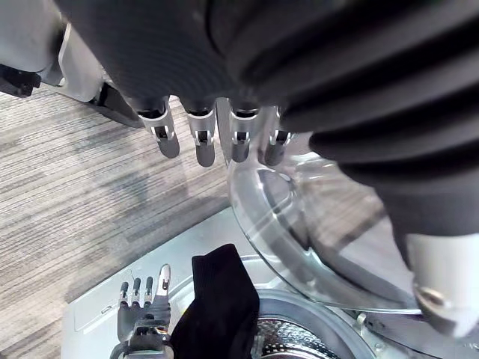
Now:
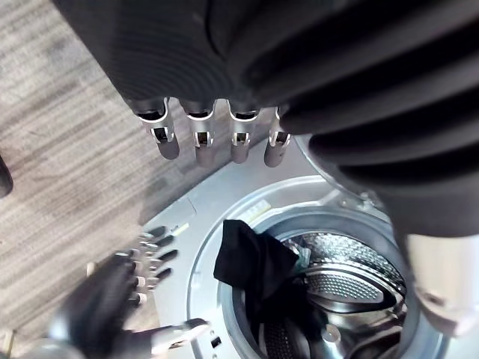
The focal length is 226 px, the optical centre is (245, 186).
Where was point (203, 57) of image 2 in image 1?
on the gripper
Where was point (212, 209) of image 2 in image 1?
[153, 287]
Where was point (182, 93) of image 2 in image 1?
on the gripper
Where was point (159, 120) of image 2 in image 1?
on the gripper
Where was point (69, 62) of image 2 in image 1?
[14, 122]
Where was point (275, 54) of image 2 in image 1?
on the gripper
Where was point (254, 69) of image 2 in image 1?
on the gripper
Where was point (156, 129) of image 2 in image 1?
on the gripper
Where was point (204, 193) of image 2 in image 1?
[149, 266]
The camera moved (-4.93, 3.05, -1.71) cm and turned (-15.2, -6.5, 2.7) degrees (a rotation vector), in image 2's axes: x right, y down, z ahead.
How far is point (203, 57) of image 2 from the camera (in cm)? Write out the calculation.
Match in image 1: it moves with the camera, so can't triangulate
Depth ≈ 7.0 cm
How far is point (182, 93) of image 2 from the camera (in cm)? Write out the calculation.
Match in image 1: it moves with the camera, so can't triangulate
Depth ≈ 8.6 cm
